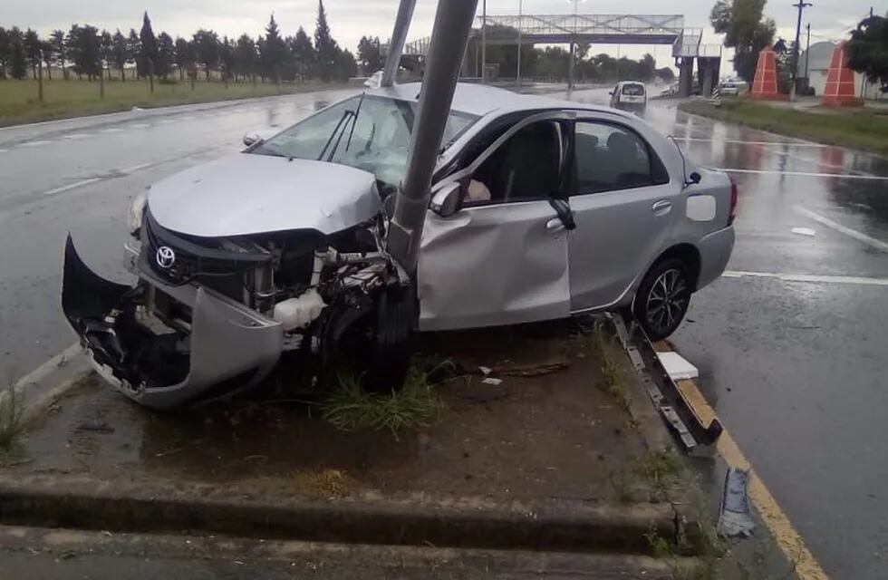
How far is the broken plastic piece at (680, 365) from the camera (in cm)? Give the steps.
Edges: (656, 352), (692, 379)
Physical size ≈ 29.7 cm
Size in the image = sqrt((692 - 656)^2 + (379 - 352)^2) = 45 px
Focal length ≈ 950 px
Distance = focal length * physical size / size in the image = 950 * 29.7 / 45 = 627.0 cm
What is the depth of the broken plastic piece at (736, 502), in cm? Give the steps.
Edges: (744, 469), (733, 537)
Physical size ≈ 30.1 cm
Size in the image = sqrt((744 - 733)^2 + (537 - 469)^2) = 69 px
Distance = focal length * physical size / size in the image = 950 * 30.1 / 69 = 414.4 cm
